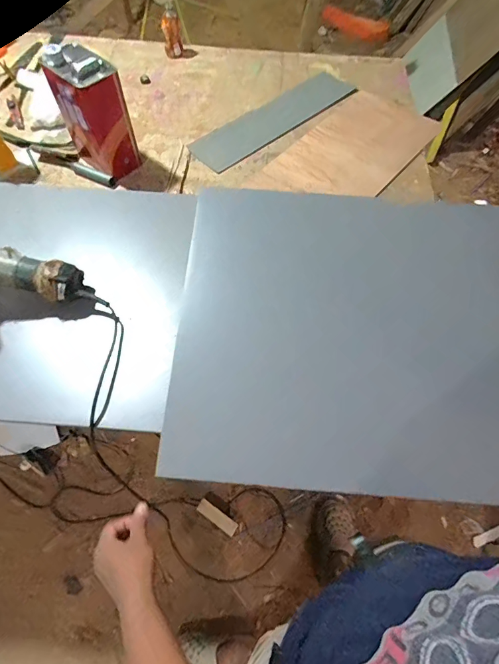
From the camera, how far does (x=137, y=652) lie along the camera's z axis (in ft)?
1.363

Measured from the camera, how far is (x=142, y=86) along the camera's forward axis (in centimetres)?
125.9

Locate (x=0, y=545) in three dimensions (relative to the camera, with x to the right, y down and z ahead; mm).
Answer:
(-857, 738, 1300)

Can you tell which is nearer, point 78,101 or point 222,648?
point 78,101

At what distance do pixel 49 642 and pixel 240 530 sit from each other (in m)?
0.705

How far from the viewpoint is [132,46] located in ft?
4.393

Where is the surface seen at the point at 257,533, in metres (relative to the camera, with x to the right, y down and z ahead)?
(0.028, 0.735, 1.376)

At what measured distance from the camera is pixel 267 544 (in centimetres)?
135.8

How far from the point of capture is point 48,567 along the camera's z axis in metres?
1.315

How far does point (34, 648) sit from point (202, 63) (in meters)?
2.074

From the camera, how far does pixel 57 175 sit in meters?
1.030

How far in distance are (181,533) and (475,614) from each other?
125.4 cm

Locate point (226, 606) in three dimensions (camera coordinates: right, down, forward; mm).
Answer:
(-77, 917, 1260)

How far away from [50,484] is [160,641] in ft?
3.953

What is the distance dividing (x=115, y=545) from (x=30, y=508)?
108.0 cm

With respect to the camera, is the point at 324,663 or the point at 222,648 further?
the point at 222,648

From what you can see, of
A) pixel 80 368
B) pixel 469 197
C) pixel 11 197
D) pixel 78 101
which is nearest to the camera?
pixel 80 368

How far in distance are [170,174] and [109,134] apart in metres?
0.173

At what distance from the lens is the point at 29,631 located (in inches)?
48.71

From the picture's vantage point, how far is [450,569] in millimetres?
573

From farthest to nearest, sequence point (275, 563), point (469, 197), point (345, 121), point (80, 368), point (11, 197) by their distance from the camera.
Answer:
1. point (469, 197)
2. point (275, 563)
3. point (345, 121)
4. point (11, 197)
5. point (80, 368)

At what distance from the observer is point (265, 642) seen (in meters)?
0.726

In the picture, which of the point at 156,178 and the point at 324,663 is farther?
the point at 156,178
